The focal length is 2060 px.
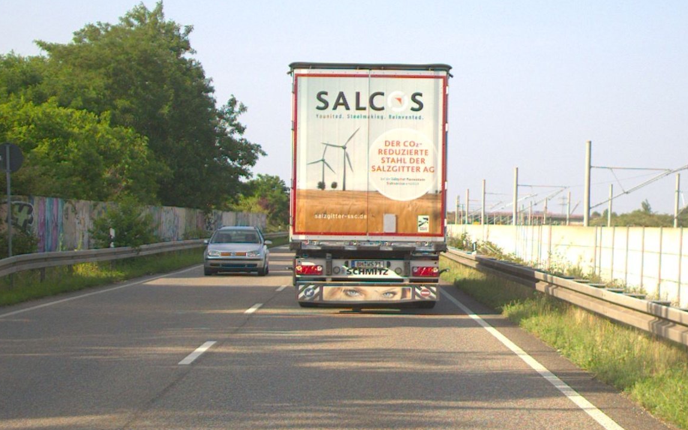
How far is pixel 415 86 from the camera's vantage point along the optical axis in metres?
32.4

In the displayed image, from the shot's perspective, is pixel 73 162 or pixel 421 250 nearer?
pixel 421 250

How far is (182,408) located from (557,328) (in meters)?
11.8

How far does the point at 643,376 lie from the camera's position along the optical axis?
61.7ft

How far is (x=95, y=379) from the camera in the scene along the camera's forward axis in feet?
63.4

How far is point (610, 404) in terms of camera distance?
17.1 metres

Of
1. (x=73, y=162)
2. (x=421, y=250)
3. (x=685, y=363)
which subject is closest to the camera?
(x=685, y=363)

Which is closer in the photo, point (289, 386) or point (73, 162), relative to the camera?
point (289, 386)

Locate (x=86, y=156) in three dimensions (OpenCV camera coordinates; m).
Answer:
(-7.85, -1.79, 62.96)

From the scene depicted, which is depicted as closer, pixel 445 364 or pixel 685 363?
pixel 685 363

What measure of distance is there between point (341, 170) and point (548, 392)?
1433cm

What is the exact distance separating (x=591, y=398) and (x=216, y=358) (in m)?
5.74

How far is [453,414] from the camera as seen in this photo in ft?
53.5

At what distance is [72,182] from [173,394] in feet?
135

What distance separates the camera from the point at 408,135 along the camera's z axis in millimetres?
32406

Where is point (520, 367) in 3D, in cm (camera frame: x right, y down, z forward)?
(183, 158, 2128)

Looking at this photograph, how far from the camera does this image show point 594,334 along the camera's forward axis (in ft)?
84.2

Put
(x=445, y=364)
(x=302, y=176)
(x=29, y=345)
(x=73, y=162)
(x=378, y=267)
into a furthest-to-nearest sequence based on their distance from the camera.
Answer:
(x=73, y=162) → (x=378, y=267) → (x=302, y=176) → (x=29, y=345) → (x=445, y=364)

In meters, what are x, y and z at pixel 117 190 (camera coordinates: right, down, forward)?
(-7.51, -0.81, 68.45)

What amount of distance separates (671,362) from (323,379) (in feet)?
11.2

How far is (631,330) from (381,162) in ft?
24.7

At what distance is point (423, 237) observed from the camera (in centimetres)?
3254

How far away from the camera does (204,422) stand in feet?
50.7
